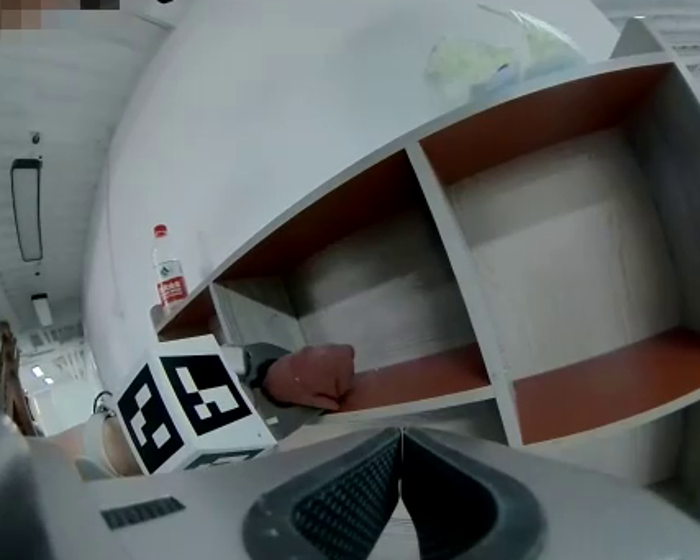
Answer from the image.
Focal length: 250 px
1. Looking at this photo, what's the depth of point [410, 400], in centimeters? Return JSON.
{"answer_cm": 20.5}
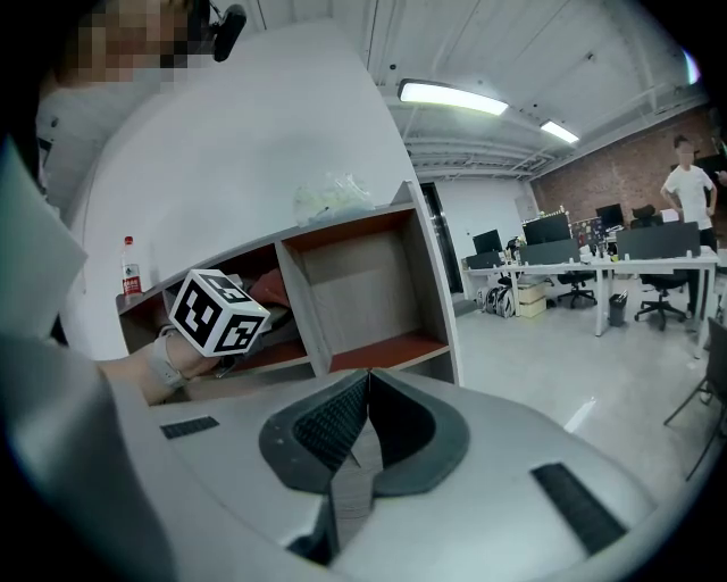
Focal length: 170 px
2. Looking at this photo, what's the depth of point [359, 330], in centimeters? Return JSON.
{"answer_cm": 42.1}
